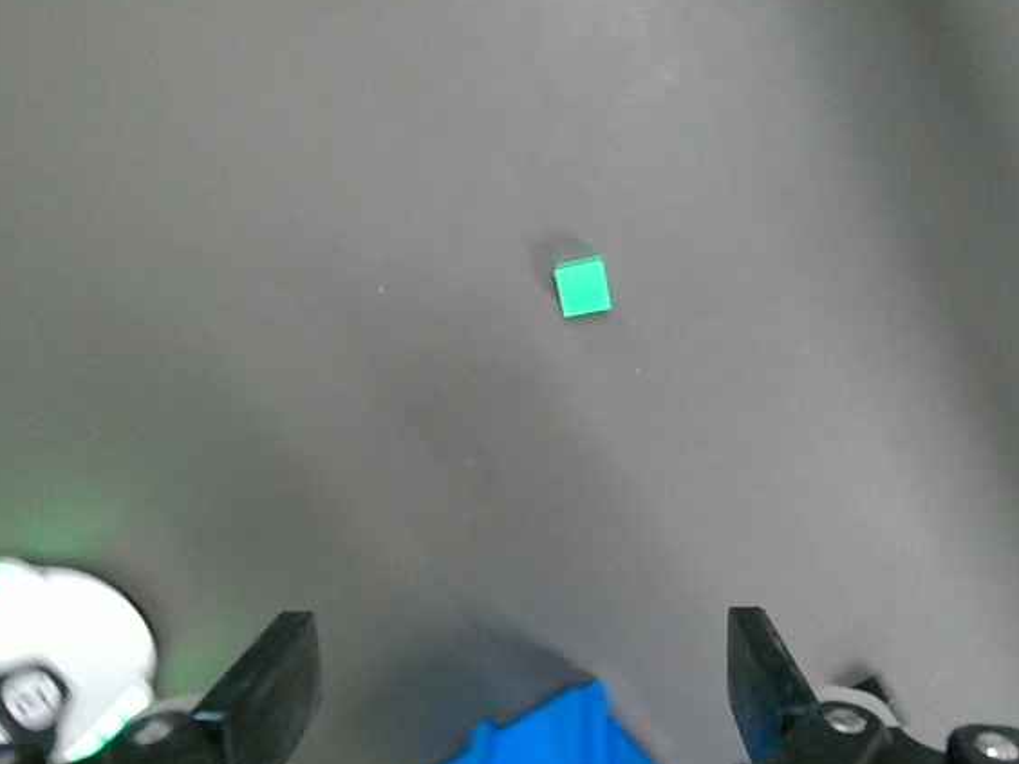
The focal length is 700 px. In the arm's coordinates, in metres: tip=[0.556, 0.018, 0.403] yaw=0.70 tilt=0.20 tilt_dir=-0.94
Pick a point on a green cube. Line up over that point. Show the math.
Green cube: pixel (582, 279)
Spot straight below the gripper: (563, 321)
Gap right in the image ≈ 0.016 m
Gap up in the image ≈ 0.034 m
Image right, in the arm's axes = (cos(yaw), sin(yaw)) = (cos(0.70), sin(0.70)) = (0.765, 0.644)
Image up, in the arm's axes = (-sin(yaw), cos(yaw)) = (-0.644, 0.765)
Move = gap right × image right + gap up × image up = 0.016 × (0.765, 0.644) + 0.034 × (-0.644, 0.765) = (-0.010, 0.036) m
Goal = tip + move = (0.556, 0.018) + (-0.010, 0.036) = (0.546, 0.054) m
Distance to move = √((-0.010)² + 0.036²) = 0.037 m
Lined up to begin with (within 0.02 m)? 0.037 ≥ 0.02, so no
